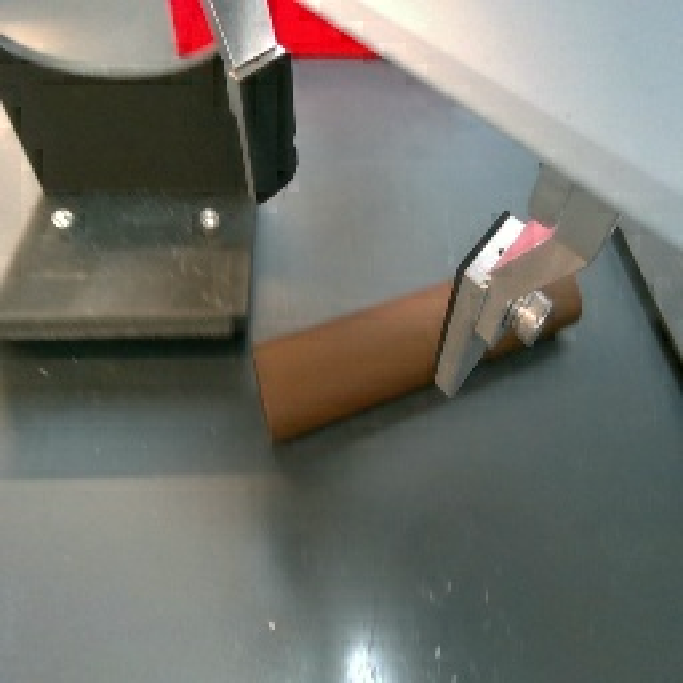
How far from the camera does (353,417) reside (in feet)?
0.596

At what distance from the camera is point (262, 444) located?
174 mm

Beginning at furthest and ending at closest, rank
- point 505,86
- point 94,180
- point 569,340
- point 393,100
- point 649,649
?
point 393,100, point 94,180, point 569,340, point 649,649, point 505,86

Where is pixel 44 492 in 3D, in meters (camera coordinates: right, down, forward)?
(-0.113, 0.044, 0.161)

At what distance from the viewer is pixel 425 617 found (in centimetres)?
14.6

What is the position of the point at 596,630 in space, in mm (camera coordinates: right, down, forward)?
(93, 77, 146)

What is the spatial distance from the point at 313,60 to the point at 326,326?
0.723ft

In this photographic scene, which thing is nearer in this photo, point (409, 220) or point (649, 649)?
point (649, 649)

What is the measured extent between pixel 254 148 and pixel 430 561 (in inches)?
5.41

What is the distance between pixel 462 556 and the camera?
0.156 metres

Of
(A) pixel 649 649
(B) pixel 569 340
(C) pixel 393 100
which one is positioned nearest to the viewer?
(A) pixel 649 649

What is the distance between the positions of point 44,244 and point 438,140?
239mm

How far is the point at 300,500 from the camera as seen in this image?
0.164m

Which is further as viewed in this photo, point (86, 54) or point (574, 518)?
point (86, 54)

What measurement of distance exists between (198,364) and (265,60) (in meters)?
0.101

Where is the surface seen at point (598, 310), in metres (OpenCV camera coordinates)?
(0.139, -0.012, 0.216)

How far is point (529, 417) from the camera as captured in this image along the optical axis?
18.5 centimetres

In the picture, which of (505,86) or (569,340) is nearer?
(505,86)

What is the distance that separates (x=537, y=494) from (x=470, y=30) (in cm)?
14.7

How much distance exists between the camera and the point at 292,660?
0.139m

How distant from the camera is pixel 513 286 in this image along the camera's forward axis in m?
0.099

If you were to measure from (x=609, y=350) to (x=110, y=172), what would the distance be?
26.9cm

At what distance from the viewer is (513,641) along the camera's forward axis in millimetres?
144
